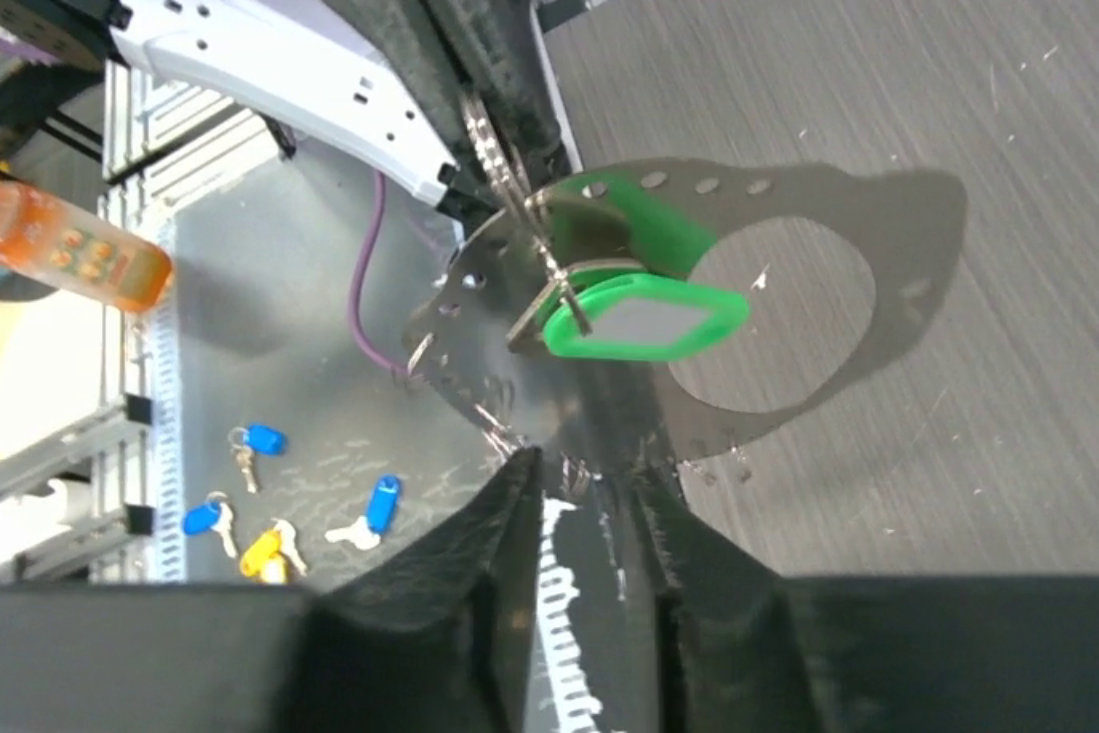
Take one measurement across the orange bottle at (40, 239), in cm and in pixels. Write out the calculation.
Real size: about 7.7 cm
Endpoints: (26, 276), (57, 199)
Size in the image = sqrt((57 - 26)^2 + (276 - 199)^2) = 83 px
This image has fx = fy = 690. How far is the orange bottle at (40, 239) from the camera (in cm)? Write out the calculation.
Distance from the camera = focal length * real size / size in the image = 690 * 7.7 / 83 = 64.0 cm
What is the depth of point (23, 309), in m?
1.467
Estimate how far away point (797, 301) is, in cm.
48.6
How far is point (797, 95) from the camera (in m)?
0.529
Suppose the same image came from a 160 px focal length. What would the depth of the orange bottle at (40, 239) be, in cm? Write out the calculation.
Distance from the camera = focal length * real size / size in the image = 160 * 7.7 / 83 = 14.8 cm
